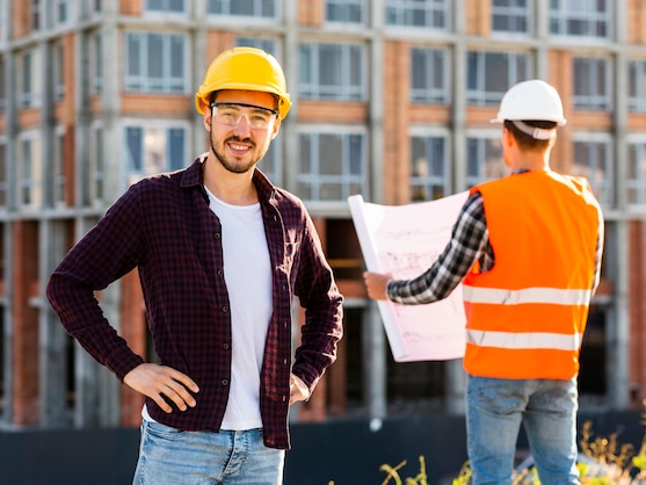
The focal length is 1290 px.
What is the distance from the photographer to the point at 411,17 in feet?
118

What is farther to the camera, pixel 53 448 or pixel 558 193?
pixel 53 448

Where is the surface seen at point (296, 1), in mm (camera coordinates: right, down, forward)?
(-714, -6439, 34468)

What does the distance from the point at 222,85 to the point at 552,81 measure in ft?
110

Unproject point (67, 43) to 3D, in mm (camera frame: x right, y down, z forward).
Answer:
(-6988, -5447, 35278)

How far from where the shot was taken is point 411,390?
36.8 metres

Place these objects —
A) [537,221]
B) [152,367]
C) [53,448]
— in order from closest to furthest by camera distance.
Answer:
[152,367] < [537,221] < [53,448]

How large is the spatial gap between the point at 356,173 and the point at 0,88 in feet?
38.7

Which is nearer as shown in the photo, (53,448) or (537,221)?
(537,221)

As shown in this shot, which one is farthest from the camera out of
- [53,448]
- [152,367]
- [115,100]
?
[115,100]

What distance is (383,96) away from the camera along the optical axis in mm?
35345

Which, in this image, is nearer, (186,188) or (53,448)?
(186,188)

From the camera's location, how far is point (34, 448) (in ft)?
54.3

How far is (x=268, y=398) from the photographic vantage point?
13.8ft

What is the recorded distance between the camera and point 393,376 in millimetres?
36688

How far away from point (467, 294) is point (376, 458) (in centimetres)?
1295

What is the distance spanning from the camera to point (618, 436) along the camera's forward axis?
20.6 meters

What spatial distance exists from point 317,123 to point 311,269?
30.6 meters

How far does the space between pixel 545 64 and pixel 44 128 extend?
46.8 ft

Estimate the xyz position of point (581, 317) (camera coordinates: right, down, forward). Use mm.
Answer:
(1136, 329, 5661)

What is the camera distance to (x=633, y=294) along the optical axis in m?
37.6

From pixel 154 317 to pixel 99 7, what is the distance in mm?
30528

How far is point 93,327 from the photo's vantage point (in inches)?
161
